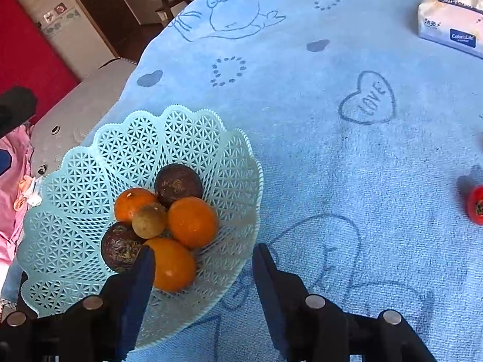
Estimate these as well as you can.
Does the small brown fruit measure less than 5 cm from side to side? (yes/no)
Yes.
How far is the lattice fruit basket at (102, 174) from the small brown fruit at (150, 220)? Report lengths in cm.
11.0 cm.
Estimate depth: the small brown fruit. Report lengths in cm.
18.8 cm.
